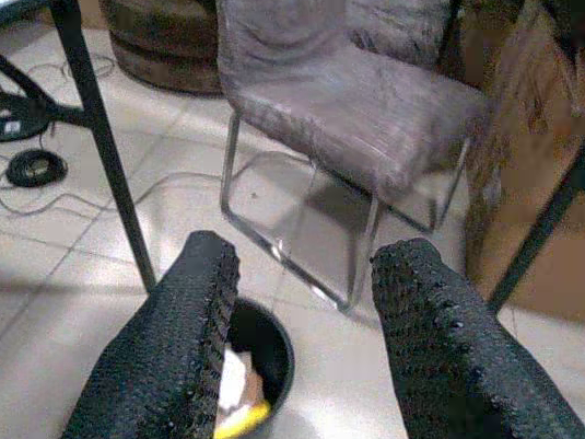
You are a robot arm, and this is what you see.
Q1. Which one is more distant from the lens: the spot at (451, 388) or the spot at (318, 381)?
A1. The spot at (318, 381)

Q2. Less than 90 inches between the lens and the spot at (549, 314)?
A2. Yes

Q3. Under 80 inches from the camera, the spot at (458, 141)?
A3. Yes

